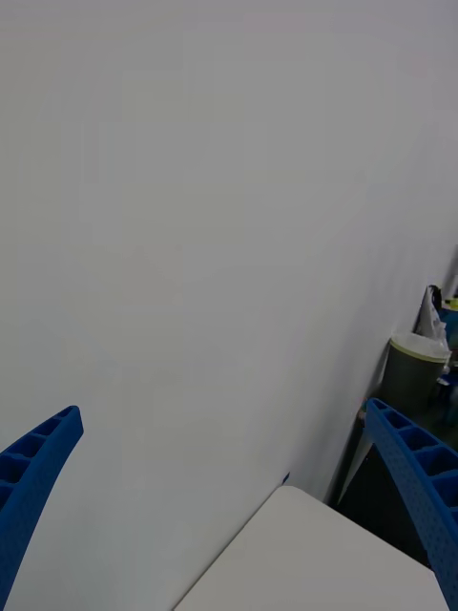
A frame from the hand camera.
Calculate the distance from the grey waste bin located at (415, 372) to the surface at (209, 251).
=> 122.0cm.
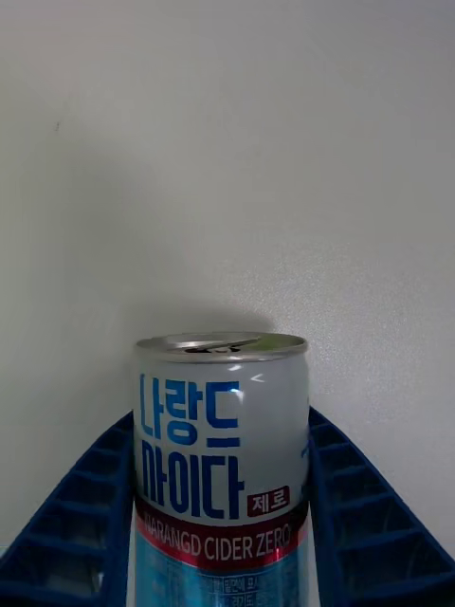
Calculate the distance from the can located at (224, 456) to the surface at (264, 41).
=> 14.0cm.
